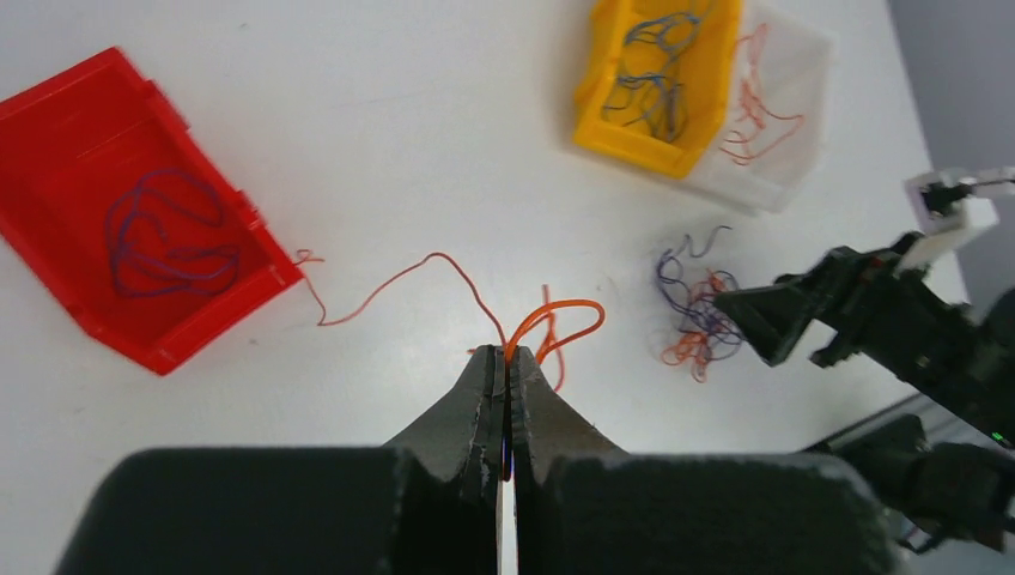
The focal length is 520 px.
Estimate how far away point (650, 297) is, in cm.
51.8
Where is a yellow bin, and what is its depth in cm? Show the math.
Location: (611, 132)
Opposite edges: (588, 71), (729, 92)
Apparent span = sqrt((729 - 588)**2 + (92 - 71)**2) = 143 px
Real span ~ 12.9 cm
Distance = focal length * real span / apparent span = 520 * 12.9 / 143 = 46.9 cm
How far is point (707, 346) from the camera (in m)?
0.533
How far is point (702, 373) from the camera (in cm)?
52.9
